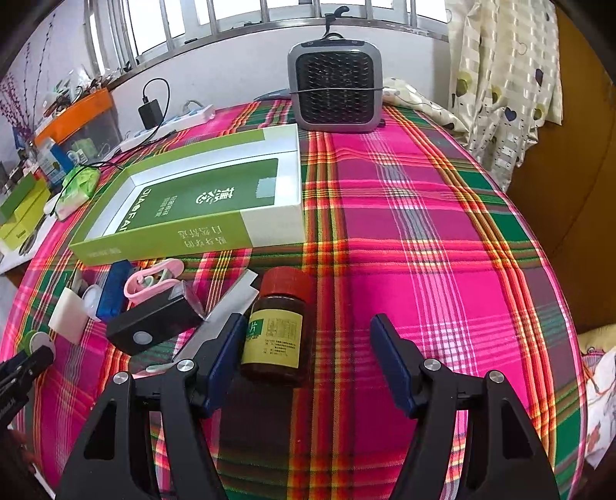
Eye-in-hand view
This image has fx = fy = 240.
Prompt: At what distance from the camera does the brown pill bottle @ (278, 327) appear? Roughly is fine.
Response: around 10 centimeters

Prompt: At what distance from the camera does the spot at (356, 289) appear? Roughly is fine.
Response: around 14 centimeters

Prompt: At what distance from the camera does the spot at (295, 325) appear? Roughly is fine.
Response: around 10 centimeters

